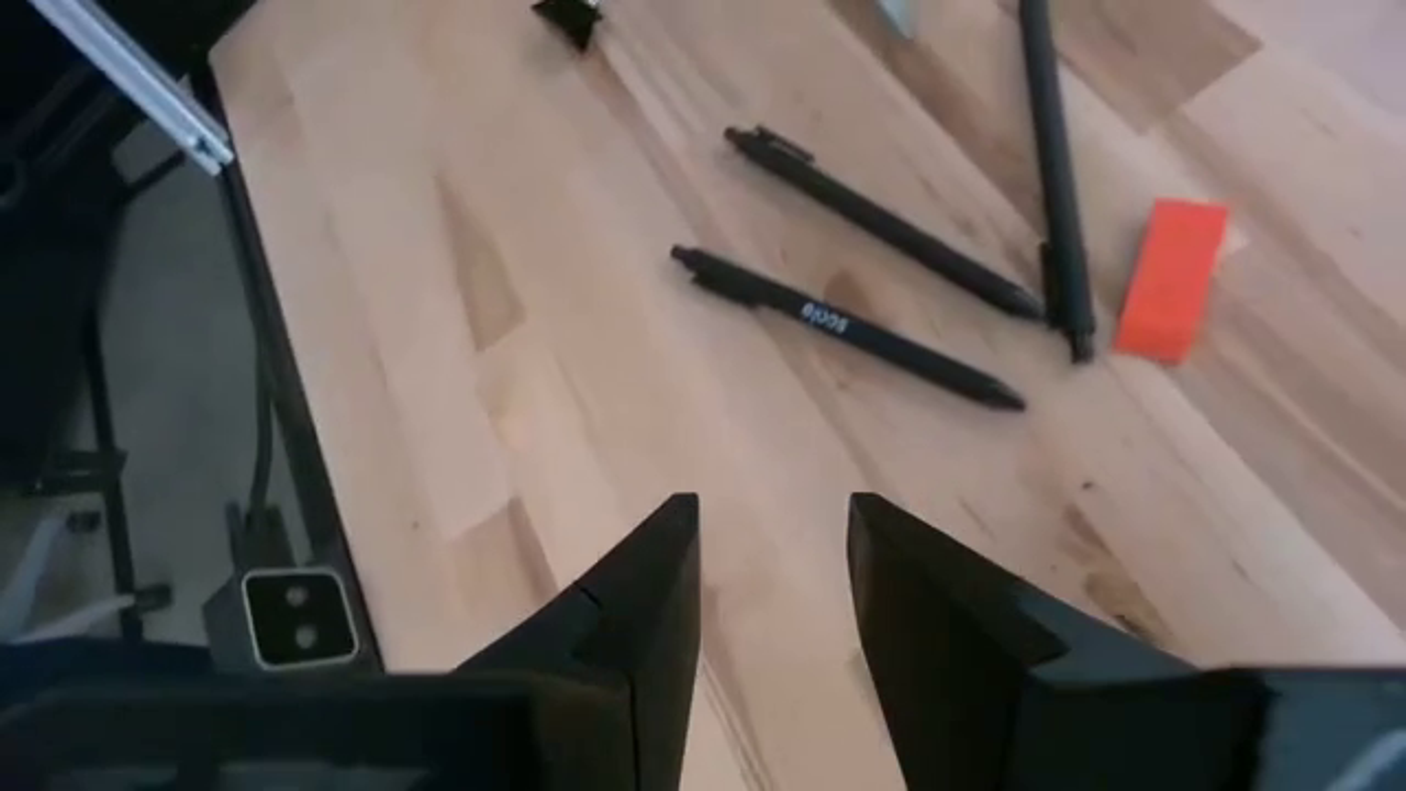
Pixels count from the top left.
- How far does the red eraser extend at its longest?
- 48 millimetres
